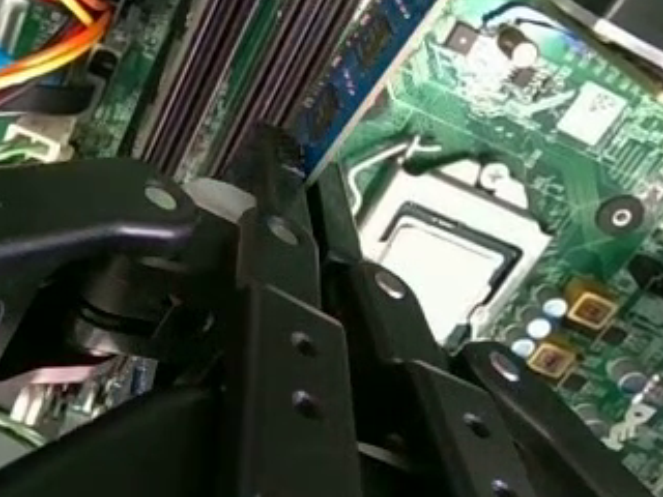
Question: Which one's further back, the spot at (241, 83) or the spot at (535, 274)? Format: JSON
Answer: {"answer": "spot at (535, 274)"}

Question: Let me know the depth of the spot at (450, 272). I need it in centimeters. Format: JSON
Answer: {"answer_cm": 22.0}

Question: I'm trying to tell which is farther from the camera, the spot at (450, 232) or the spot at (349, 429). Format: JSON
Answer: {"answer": "spot at (450, 232)"}

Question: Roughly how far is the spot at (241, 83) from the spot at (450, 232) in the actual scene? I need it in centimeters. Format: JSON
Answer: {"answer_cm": 6.6}

